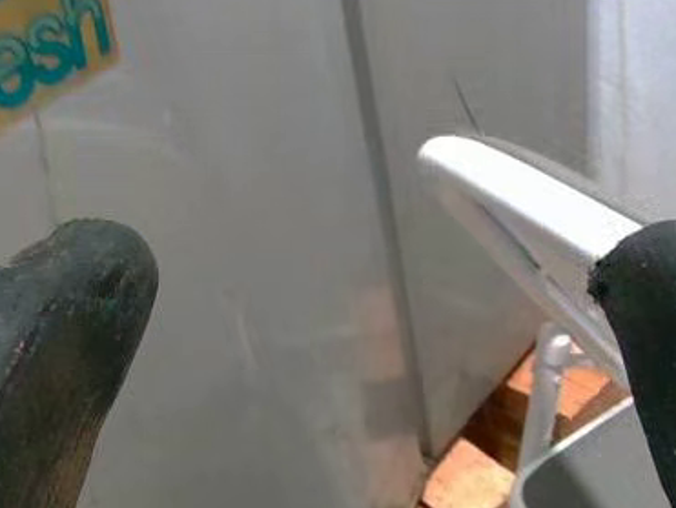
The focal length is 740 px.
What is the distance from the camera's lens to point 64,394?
0.245ft

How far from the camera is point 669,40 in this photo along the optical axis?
798mm

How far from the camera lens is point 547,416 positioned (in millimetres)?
601

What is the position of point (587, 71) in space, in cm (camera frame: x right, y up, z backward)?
(28.9, 21.2, -85.9)

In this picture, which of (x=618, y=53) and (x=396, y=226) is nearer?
(x=396, y=226)

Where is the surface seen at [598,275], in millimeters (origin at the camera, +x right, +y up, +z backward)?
(36, -3, -105)

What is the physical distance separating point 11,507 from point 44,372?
0.01 metres

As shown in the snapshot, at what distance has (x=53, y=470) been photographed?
74mm

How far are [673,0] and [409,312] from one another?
0.43 metres

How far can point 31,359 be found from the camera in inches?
2.66

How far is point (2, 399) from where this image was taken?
0.06 metres

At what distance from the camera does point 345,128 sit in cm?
56.8

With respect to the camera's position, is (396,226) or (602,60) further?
(602,60)

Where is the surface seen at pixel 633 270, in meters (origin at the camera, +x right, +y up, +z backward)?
(0.037, -0.002, -0.095)

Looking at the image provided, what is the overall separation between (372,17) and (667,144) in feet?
1.56

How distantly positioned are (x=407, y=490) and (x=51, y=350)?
2.556 ft

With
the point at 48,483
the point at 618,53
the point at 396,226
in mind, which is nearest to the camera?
the point at 48,483

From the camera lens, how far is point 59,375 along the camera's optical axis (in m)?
0.07

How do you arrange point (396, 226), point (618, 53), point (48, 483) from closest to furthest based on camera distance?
point (48, 483)
point (396, 226)
point (618, 53)

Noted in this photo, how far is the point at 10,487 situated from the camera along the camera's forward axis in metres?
0.07

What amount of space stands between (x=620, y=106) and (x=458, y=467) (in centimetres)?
45.8

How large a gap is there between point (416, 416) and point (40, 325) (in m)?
0.72
